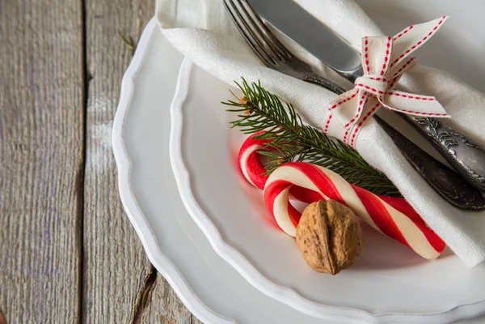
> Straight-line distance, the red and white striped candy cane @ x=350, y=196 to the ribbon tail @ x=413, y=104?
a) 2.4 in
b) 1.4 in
a)
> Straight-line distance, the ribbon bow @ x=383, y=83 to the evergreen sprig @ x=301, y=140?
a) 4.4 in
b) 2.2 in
b)
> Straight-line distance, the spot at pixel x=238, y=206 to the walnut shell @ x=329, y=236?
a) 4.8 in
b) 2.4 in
b)
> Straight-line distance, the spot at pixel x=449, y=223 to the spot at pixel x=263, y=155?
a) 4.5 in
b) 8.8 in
a)
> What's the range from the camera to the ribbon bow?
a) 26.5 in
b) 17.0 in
b)
